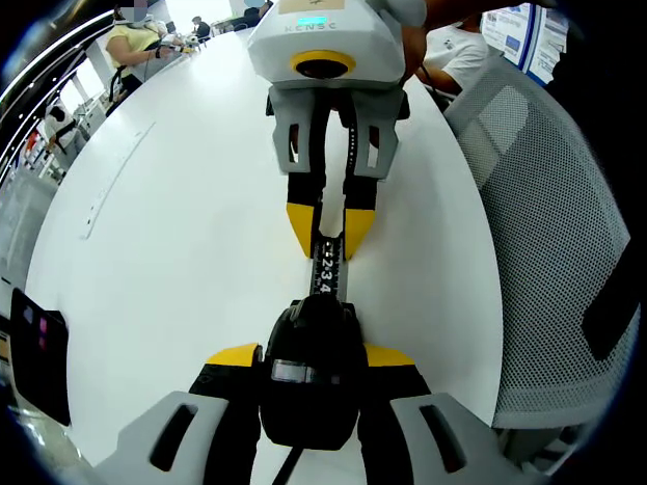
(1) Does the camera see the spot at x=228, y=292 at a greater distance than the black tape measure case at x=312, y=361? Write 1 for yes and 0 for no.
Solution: 1
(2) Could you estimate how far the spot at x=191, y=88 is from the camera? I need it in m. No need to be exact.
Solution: Around 0.41 metres
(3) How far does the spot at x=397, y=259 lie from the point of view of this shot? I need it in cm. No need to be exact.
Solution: Around 19 centimetres
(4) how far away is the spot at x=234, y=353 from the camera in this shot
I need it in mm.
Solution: Around 89 millimetres
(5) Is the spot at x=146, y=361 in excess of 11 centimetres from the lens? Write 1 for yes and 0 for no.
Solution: 1
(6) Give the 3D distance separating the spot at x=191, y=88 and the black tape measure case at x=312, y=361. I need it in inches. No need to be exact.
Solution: Around 27 inches
